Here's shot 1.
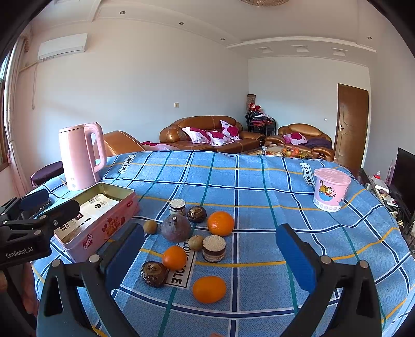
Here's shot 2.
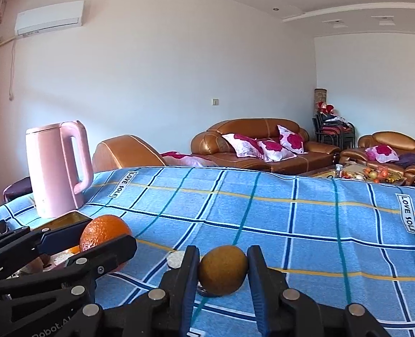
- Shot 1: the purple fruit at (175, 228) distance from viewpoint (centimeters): 23.2
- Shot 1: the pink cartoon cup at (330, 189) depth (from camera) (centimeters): 28.6
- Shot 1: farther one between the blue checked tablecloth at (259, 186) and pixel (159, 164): pixel (159, 164)
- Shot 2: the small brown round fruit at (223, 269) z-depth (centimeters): 10.2
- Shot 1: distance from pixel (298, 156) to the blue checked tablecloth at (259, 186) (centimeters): 173.9
